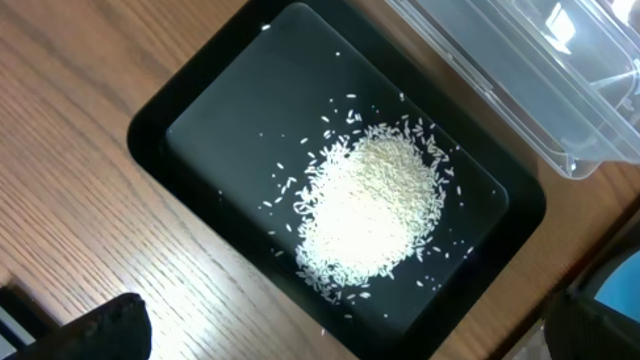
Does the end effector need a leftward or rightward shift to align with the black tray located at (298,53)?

left

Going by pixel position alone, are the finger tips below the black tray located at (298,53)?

yes

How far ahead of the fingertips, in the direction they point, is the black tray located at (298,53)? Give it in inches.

11.1

